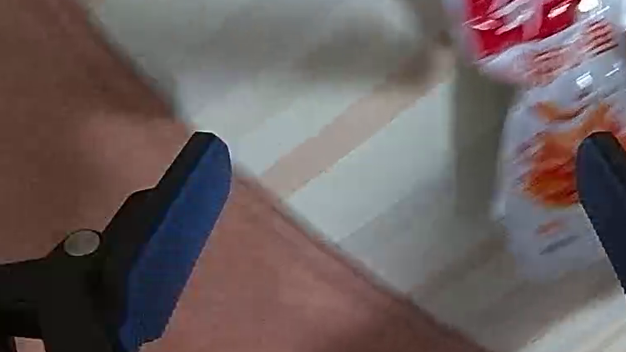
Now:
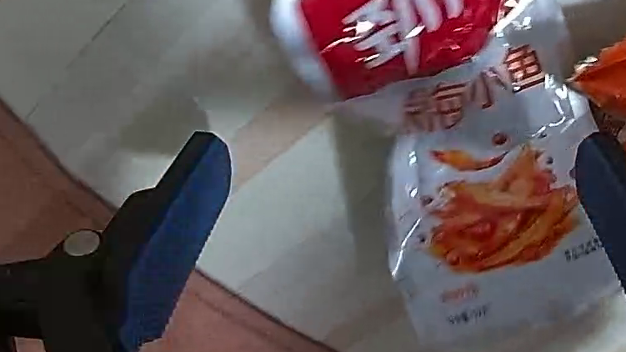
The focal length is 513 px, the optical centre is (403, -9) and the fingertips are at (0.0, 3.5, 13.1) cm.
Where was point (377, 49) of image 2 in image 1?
[509, 16]
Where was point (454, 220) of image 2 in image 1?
[546, 164]
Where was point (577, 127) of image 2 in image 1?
out of view
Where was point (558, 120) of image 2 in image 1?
[623, 81]
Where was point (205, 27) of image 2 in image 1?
out of view
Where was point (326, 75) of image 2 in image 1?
[473, 35]
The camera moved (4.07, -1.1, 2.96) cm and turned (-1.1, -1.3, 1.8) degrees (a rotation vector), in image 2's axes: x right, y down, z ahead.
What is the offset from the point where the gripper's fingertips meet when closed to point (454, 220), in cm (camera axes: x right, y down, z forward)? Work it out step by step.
Same point in image 1: (546, 164)
Lens distortion: too large to triangulate
Depth ≈ 14.8 cm
Right of the camera ≈ 1.6 cm
Down from the camera ≈ 7.1 cm
Offset = (right, down, depth) - fingertips = (1.6, 7.1, 14.8) - (0.0, 3.5, 13.1) = (1.6, 3.6, 1.7) cm
Between the fingers? no
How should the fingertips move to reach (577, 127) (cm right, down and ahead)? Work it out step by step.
Same point in image 1: out of view, so can't triangulate
Depth ≈ 14.5 cm
Right of the camera ≈ 5.3 cm
Down from the camera ≈ 4.1 cm
Offset = (right, down, depth) - fingertips = (5.3, 4.1, 14.5) - (0.0, 3.5, 13.1) = (5.3, 0.6, 1.4) cm
Between the fingers? no
